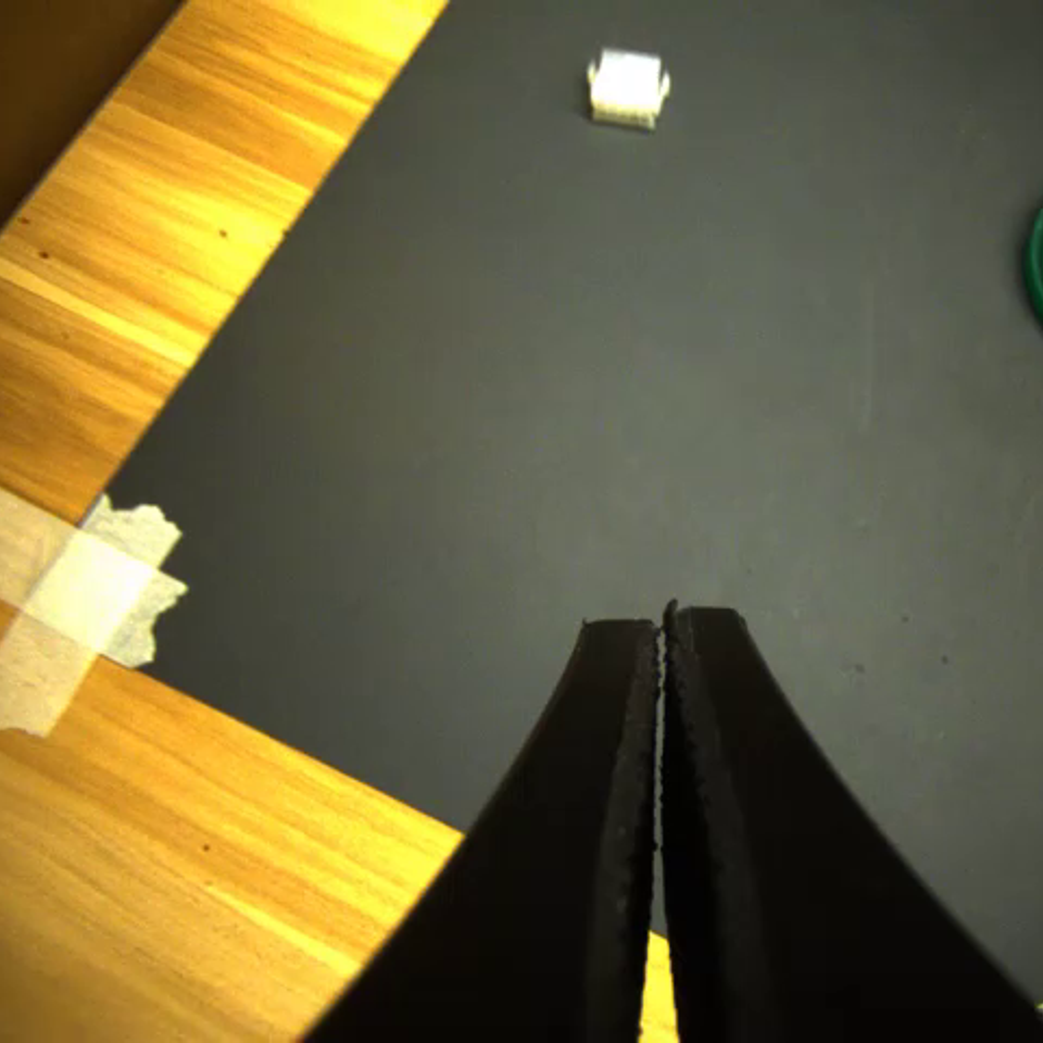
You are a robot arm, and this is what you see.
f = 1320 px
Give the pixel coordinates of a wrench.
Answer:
no wrench in this image
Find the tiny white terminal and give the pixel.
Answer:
<626, 90>
